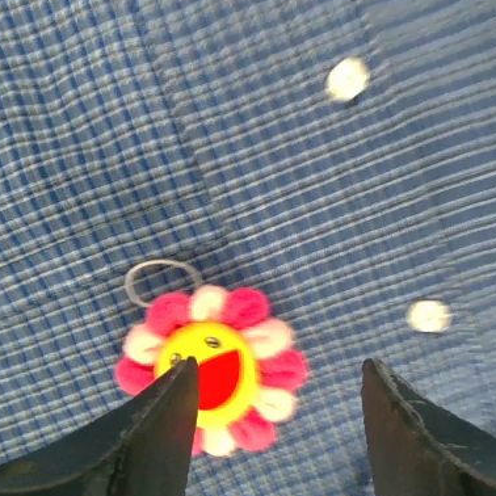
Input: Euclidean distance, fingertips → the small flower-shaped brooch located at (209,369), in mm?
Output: ~36 millimeters.
